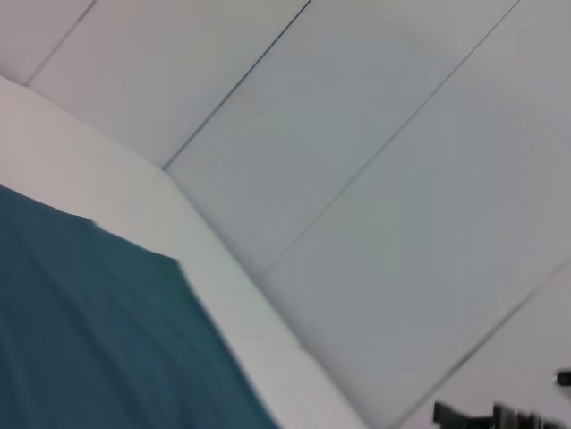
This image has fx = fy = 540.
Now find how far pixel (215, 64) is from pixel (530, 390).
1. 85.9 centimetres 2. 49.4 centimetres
1.
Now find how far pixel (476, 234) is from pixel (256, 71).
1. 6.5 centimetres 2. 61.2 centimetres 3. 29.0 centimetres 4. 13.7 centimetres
2.
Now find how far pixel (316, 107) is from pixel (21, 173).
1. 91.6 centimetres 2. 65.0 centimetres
2.
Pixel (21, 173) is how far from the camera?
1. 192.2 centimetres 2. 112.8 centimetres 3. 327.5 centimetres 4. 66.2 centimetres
4.
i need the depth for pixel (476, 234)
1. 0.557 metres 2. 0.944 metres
2.
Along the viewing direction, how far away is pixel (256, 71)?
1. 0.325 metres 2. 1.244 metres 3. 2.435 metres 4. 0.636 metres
2.
